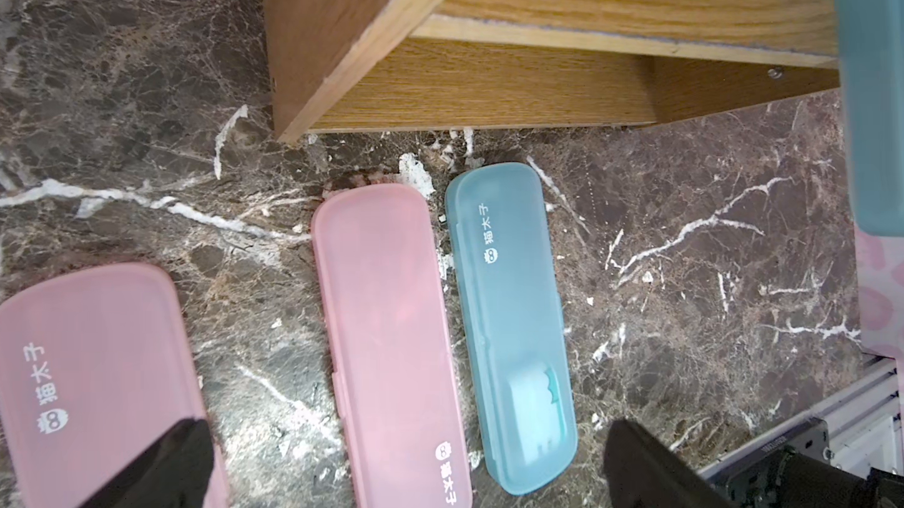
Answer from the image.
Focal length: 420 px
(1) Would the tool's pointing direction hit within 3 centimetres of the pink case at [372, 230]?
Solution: no
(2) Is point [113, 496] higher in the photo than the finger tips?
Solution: no
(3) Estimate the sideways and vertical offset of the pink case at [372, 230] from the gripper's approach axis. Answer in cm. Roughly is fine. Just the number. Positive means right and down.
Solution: (-2, 4)
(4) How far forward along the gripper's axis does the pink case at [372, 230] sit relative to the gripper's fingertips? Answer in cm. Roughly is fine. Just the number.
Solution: 16
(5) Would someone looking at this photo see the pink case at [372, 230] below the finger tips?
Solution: no
